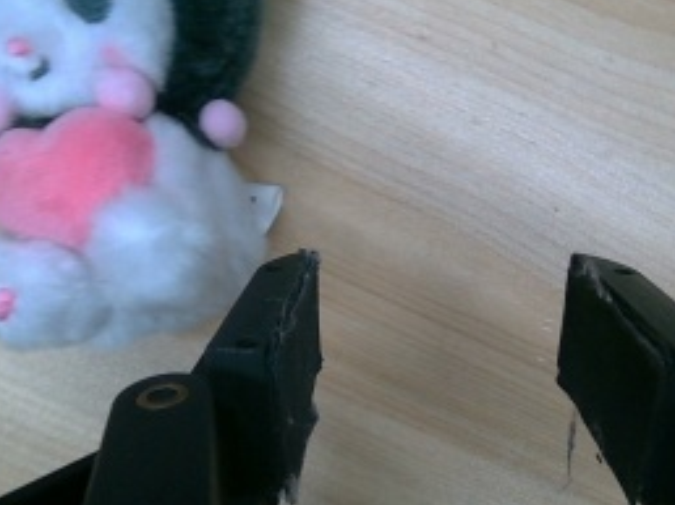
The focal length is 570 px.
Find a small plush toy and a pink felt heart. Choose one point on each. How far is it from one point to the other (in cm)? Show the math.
Small plush toy: at (82, 58), depth ≈ 10.5 cm
Pink felt heart: at (58, 168), depth ≈ 9.7 cm
Offset across the image ≈ 2.2 cm
Depth offset = 10.5 - 9.7 = 0.8 cm
Total distance = √(offset across the image² + depth offset²) = √(2.2² + 0.8²) = 2.3 cm
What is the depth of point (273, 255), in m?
0.151
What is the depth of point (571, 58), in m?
0.159
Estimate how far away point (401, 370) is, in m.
0.150
